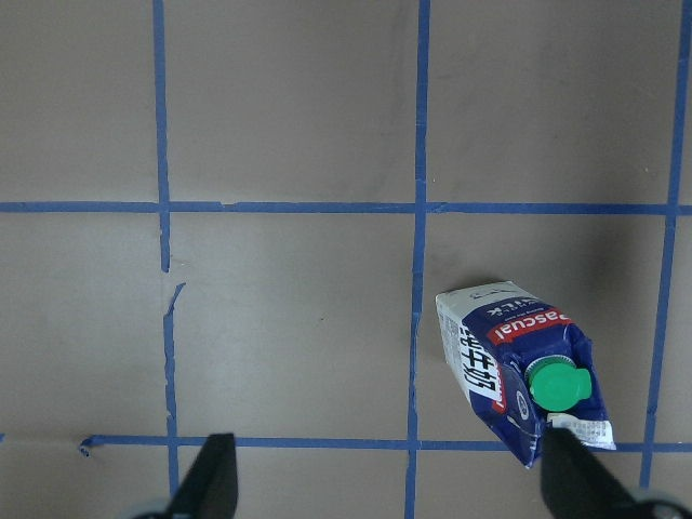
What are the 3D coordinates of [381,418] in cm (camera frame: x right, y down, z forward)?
(3.3, 15.9, 50.2)

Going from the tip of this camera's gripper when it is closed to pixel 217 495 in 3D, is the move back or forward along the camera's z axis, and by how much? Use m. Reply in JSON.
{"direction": "back", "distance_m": 0.035}

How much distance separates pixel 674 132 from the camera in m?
0.457

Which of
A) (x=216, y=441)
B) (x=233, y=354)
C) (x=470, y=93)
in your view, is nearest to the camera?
(x=216, y=441)

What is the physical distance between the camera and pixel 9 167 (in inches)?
18.58

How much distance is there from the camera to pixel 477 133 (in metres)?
0.461

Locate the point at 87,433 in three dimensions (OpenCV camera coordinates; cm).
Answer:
(-26.5, 17.6, 50.9)

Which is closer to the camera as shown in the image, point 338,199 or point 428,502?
point 338,199

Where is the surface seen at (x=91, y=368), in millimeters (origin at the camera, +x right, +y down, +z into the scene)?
(-255, 108, 499)

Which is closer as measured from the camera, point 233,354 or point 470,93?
point 470,93

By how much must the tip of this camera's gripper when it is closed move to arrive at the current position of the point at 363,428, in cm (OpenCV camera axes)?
(0.4, 11.2, 34.3)

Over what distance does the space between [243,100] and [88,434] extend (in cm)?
36.8

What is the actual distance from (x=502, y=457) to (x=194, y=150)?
42.5cm

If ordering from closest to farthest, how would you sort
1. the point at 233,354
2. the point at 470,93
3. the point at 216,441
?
1. the point at 216,441
2. the point at 470,93
3. the point at 233,354

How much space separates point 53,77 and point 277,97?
207mm

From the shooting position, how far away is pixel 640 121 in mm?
457

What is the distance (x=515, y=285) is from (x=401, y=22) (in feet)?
0.843

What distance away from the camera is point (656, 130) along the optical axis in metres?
0.457

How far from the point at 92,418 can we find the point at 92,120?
294mm

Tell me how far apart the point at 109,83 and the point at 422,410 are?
0.428 m

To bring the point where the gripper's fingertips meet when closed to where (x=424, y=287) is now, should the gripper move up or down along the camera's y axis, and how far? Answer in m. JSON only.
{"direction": "up", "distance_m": 0.031}

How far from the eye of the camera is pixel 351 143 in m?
0.464

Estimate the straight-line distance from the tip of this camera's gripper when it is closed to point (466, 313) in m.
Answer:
0.239

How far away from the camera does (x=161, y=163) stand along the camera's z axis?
1.539 feet

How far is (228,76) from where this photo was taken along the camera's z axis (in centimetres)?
45.7

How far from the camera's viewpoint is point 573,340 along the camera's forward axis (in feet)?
1.011

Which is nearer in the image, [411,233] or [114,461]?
[411,233]
